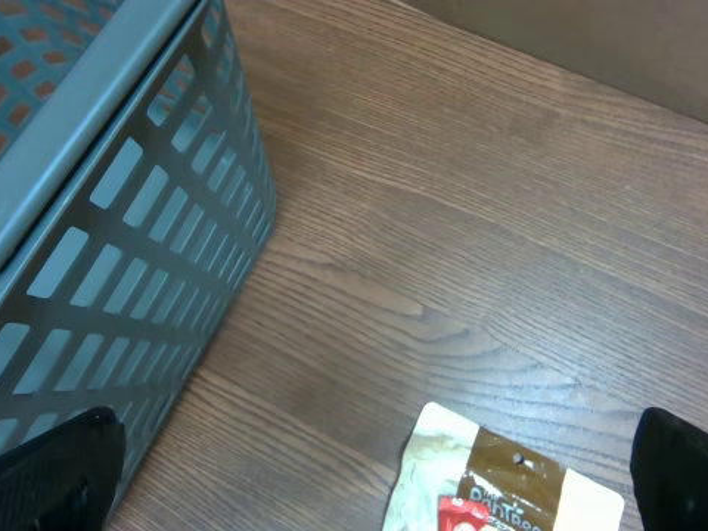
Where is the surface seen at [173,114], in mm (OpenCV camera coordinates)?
(-72, -60, 194)

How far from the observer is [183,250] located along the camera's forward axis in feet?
0.862

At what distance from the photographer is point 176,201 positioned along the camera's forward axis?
234 millimetres

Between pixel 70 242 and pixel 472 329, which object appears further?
pixel 472 329

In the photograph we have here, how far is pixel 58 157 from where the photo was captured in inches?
5.57

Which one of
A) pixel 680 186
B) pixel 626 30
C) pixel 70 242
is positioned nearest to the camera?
pixel 70 242

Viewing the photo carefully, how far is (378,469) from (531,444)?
0.118m

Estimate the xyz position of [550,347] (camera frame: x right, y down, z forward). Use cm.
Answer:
(15.6, 6.5, 37.2)

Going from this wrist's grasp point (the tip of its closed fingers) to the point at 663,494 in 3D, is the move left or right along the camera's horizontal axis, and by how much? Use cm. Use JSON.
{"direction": "right", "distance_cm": 5.0}

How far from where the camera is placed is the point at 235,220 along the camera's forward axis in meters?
0.313

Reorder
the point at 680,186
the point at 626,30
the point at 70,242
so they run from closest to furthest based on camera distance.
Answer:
1. the point at 70,242
2. the point at 626,30
3. the point at 680,186

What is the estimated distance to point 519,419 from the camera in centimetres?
36.1

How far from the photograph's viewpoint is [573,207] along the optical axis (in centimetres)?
39.9

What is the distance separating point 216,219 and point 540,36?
1.093 ft

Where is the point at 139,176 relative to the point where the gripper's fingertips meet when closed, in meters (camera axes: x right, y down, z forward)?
(-0.086, -0.069, 0.094)

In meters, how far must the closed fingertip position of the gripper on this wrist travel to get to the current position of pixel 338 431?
0.289

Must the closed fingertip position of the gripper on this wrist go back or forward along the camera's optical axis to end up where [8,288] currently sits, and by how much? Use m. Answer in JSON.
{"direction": "forward", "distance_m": 0.046}

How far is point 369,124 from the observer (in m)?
0.432

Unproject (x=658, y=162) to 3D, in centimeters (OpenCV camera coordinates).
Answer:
(26.4, -8.9, 40.3)

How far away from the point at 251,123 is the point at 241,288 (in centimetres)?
15.7

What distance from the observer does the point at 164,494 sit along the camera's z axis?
36.7cm

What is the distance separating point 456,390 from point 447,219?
0.462 ft

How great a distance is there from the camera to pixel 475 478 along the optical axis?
340mm

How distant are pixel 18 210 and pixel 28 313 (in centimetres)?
4.6

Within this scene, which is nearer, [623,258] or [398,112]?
[623,258]
